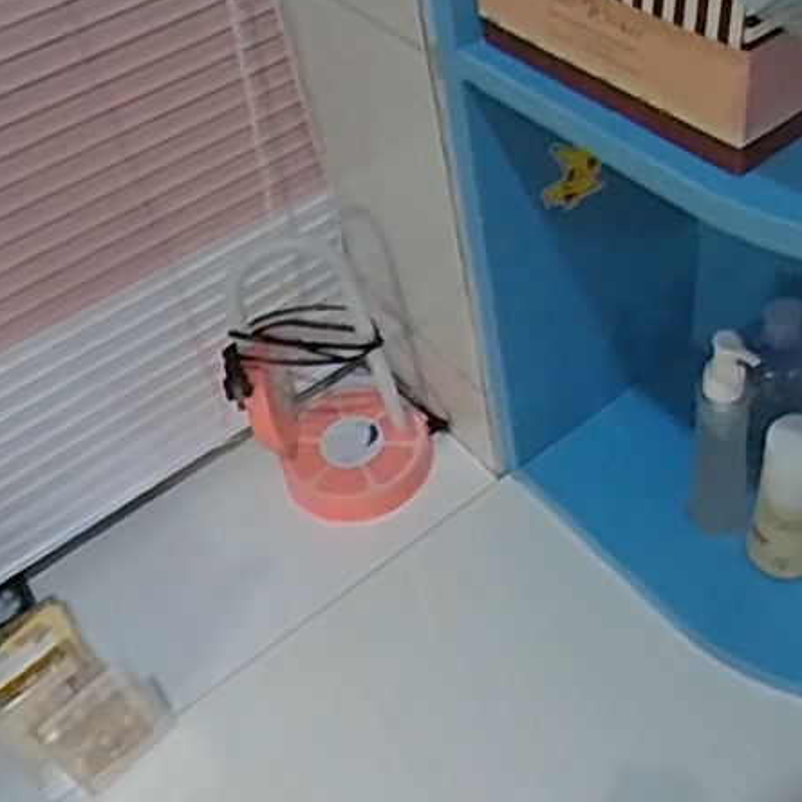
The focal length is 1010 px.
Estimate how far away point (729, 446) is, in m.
0.705
